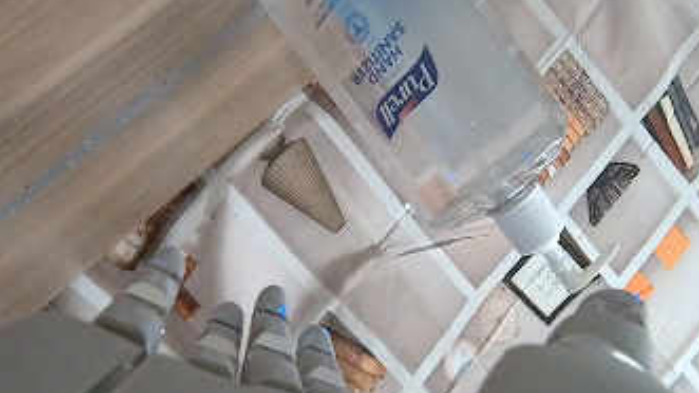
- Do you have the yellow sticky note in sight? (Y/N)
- N
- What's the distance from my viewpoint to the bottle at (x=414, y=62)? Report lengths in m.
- around 0.257 meters
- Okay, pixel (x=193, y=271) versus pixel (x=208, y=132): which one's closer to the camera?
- pixel (x=208, y=132)
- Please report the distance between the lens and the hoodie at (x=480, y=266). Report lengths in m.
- not in view
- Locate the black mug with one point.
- no black mug visible
